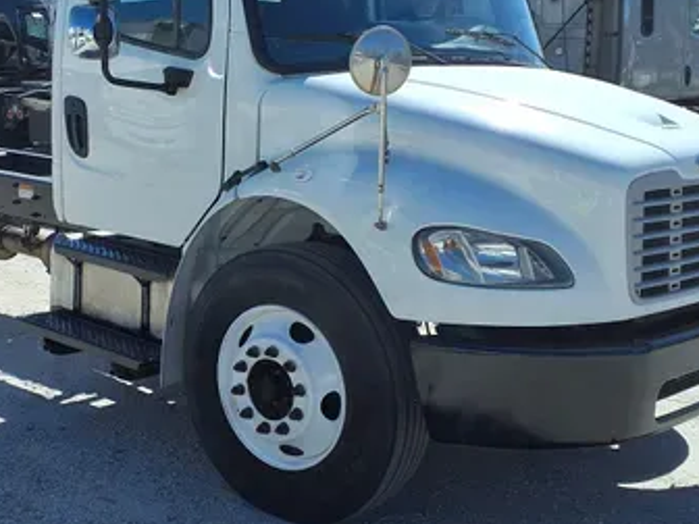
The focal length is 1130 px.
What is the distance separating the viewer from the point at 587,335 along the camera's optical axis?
379 centimetres

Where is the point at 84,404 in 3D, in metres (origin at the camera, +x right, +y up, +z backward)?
(-1.32, -0.71, -5.56)

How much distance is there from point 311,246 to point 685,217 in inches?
50.1

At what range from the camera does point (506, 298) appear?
3.62 metres

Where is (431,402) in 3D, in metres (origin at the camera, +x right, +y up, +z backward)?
(0.27, -0.46, -3.76)

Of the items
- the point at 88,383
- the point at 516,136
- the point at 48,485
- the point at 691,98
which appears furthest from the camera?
the point at 691,98

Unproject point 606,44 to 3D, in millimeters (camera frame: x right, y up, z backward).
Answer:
(2869, 2447, -12906)

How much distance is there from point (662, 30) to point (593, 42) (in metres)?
1.29

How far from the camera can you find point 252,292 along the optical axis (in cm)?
409

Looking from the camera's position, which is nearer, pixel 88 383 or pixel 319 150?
pixel 319 150

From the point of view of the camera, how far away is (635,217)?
12.0ft

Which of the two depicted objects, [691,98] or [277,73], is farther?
[691,98]

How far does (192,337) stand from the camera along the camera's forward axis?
4344mm

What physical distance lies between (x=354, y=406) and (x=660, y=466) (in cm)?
183

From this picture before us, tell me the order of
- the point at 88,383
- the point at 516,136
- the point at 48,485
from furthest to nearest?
the point at 88,383, the point at 48,485, the point at 516,136

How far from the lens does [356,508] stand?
156 inches

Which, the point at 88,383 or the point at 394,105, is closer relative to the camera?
the point at 394,105

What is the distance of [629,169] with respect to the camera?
366 cm

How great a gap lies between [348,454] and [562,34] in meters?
10.4

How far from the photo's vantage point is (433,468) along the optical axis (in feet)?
16.1

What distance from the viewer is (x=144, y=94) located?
4.72m

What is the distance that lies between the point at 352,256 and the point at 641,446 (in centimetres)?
199

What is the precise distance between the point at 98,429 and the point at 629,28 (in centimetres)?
954
